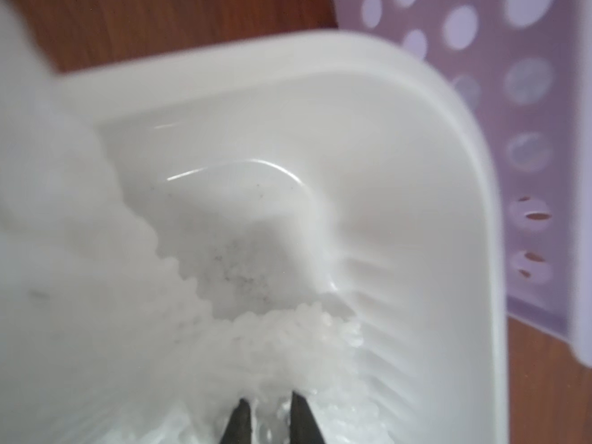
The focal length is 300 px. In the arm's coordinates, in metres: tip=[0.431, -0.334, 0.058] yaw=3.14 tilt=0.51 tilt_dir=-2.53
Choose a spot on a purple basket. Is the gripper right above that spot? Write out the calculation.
Purple basket: pixel (538, 32)
Where the gripper would land: (273, 406)
Gap right in the image ≈ 0.034 m
Gap up in the image ≈ 0.090 m
Image right, in the arm's axes = (cos(yaw), sin(yaw)) = (cos(3.14), sin(3.14)) = (-1.000, 0.002)
Image up, in the arm's axes = (-sin(yaw), cos(yaw)) = (-0.002, -1.000)
Move = gap right × image right + gap up × image up = 0.034 × (-1.000, 0.002) + 0.090 × (-0.002, -1.000) = (-0.034, -0.090) m
Goal = tip + move = (0.431, -0.334) + (-0.034, -0.090) = (0.397, -0.424) m
Distance to move = √((-0.034)² + (-0.090)²) = 0.096 m
Lined up (within 0.02 m)? 0.096 ≥ 0.02, so no
